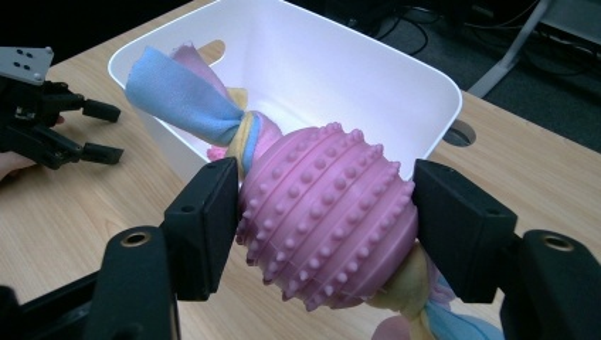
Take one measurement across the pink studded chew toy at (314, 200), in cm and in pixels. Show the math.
Physical size ≈ 4.9 cm
Endpoints: (248, 249), (382, 151)
Size in pixels = √((382 - 248)² + (249 - 151)²) = 166 px
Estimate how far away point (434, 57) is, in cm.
157.0
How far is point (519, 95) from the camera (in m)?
1.412
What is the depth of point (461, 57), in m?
1.570
